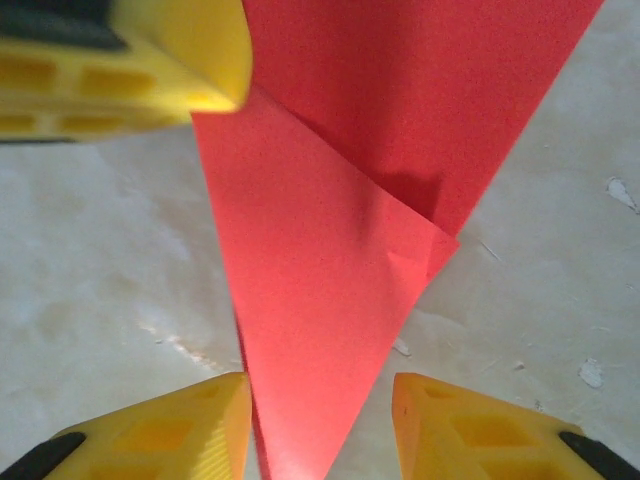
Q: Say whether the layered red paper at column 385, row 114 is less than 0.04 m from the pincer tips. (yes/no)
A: no
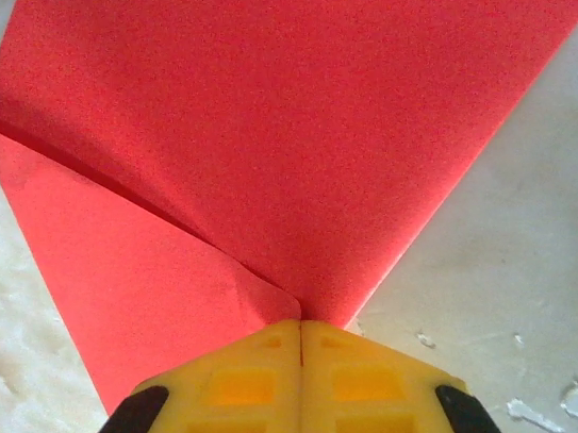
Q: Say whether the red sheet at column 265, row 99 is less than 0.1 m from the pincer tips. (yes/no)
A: yes
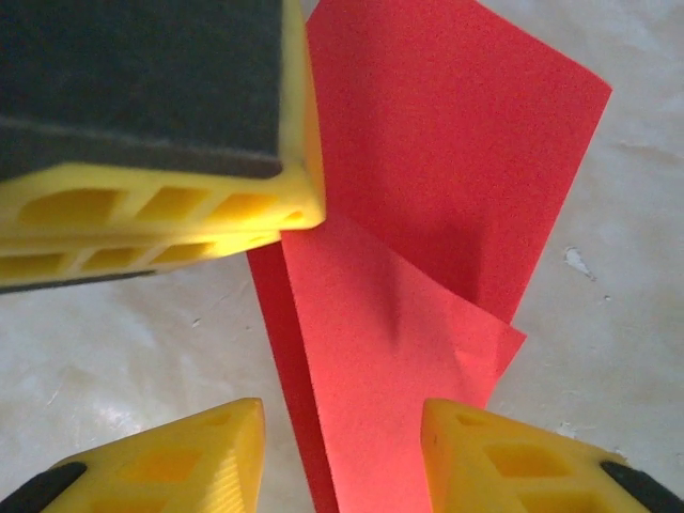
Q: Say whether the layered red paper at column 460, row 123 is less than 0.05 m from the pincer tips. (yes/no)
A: no
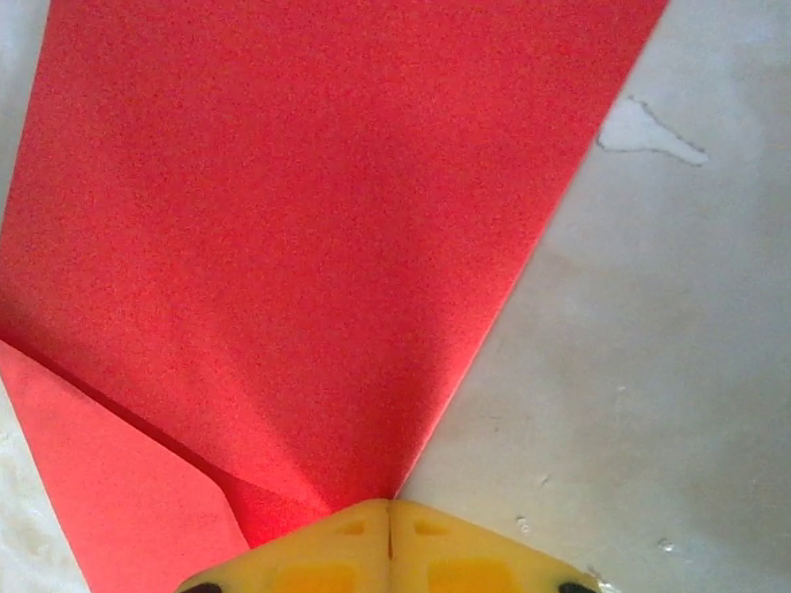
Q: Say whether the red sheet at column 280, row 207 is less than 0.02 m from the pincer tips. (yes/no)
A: no
